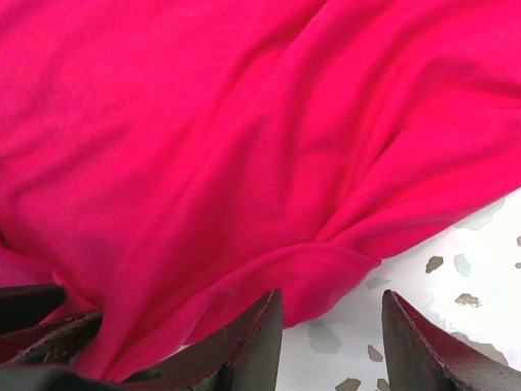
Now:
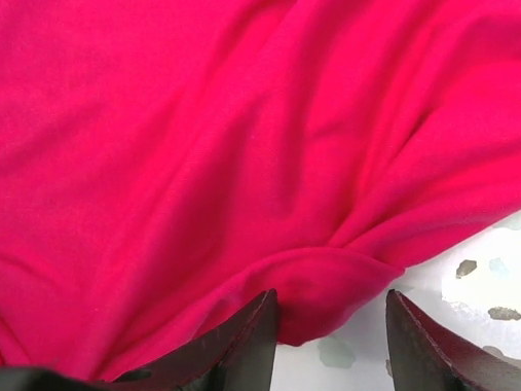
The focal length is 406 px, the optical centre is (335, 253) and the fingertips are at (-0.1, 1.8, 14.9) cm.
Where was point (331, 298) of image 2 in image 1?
[318, 287]
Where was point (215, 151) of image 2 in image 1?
[223, 164]
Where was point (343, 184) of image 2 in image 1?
[329, 191]
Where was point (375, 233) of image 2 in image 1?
[355, 229]
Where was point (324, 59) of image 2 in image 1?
[312, 89]
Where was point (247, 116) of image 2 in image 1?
[249, 136]
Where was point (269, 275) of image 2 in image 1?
[266, 268]
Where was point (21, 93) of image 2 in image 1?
[60, 119]
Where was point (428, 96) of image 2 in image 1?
[396, 119]
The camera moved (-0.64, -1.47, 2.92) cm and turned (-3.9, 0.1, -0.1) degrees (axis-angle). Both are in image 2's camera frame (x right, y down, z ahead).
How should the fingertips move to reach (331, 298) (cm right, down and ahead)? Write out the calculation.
Match in image 1: (318, 287)
Lens distortion: small
With the camera's turn undone = (318, 287) rotated by (3.9, -0.1, 0.1) degrees = (317, 259)
Disparity in y = 259 − 298 = -39 px
Pixels from centre = 259 − 253 = 6 px
Depth = (focal length × move down − pixels from centre × move ahead) / disparity = (406 × (-1.47) − 6 × 2.92) / (-39) = (-596.82 − 17.52) / (-39) = -614.34 / (-39) = 15.8 cm
Right of the camera = (x − centre x) × depth / focal length = (331 − 335) × 15.8 / 406 = -0.2 cm
Down from the camera = (y − centre y) × depth / focal length = (298 − 253) × 15.8 / 406 = 1.8 cm
Offset = (right, down, depth) − fingertips = (-0.2, 1.8, 15.8) − (-0.1, 1.8, 14.9) = (-0.1, 0.0, 0.9) cm
Is that point where the fingertips would close? maybe
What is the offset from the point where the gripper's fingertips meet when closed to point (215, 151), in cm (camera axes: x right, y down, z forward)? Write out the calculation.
Match in image 1: (223, 164)
Lens distortion: small
With the camera's turn undone = (223, 164) rotated by (3.9, -0.1, 0.1) degrees = (220, 134)
Disparity in y = 134 − 151 = -17 px
Pixels from centre = 134 − 253 = -119 px
Depth = (focal length × move down − pixels from centre × move ahead) / disparity = (406 × (-1.47) − (-119) × 2.92) / (-17) = (-596.82 − (-347.48)) / (-17) = -249.34 / (-17) = 14.7 cm
Right of the camera = (x − centre x) × depth / focal length = (215 − 335) × 14.7 / 406 = -4.3 cm
Down from the camera = (y − centre y) × depth / focal length = (151 − 253) × 14.7 / 406 = -3.7 cm
Offset = (right, down, depth) − fingertips = (-4.3, -3.7, 14.7) − (-0.1, 1.8, 14.9) = (-4.2, -5.5, -0.2) cm
Is that point where the fingertips would close? no
